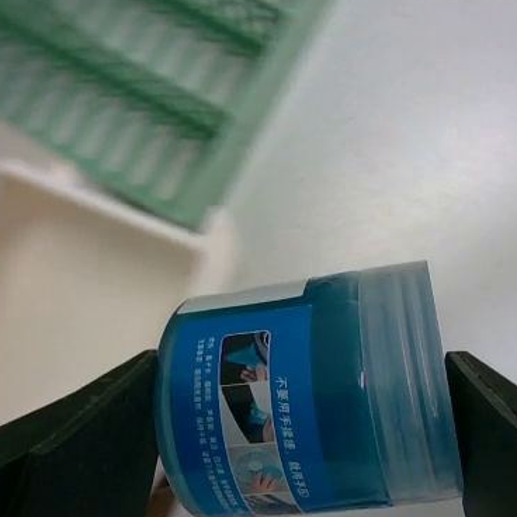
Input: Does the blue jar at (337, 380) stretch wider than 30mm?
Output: yes
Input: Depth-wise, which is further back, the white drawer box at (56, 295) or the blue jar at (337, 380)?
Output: The white drawer box lies farther out.
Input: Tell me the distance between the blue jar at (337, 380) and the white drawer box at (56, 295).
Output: Around 0.214m.
